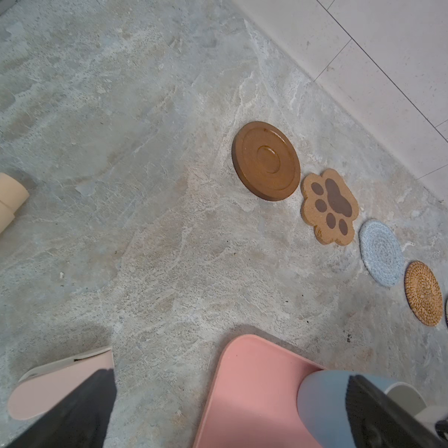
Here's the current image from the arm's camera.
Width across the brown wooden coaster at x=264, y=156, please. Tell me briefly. Something like 10.8 cm.
